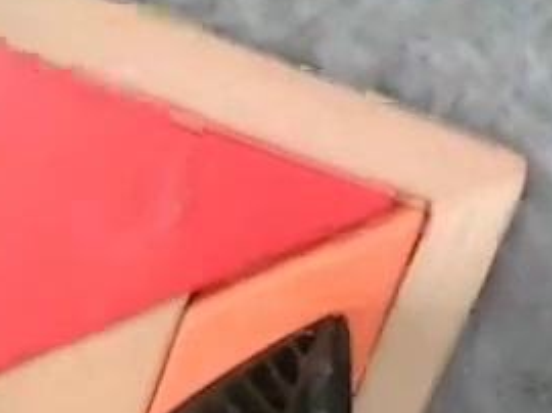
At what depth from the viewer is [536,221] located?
0.13m

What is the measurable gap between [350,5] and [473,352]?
0.05m

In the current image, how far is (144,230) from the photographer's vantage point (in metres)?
0.12

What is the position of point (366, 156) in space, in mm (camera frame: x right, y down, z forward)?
(12, -7, 121)

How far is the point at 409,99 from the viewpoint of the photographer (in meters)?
0.12

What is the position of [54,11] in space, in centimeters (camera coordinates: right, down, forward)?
(-2.7, -2.4, 11.8)

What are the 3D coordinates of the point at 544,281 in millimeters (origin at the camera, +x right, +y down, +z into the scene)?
(39, 11, 131)

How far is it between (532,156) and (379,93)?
23 mm

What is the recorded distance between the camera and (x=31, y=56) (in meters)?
0.12

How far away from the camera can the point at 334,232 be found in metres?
0.12

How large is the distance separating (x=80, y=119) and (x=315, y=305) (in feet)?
0.12

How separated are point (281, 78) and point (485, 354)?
0.167 feet

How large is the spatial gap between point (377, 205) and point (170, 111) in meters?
0.03

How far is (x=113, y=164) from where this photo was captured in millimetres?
120

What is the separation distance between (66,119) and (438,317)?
0.178 ft

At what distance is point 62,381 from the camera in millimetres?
130

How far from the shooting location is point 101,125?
0.12 meters

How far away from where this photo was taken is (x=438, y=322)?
124 millimetres
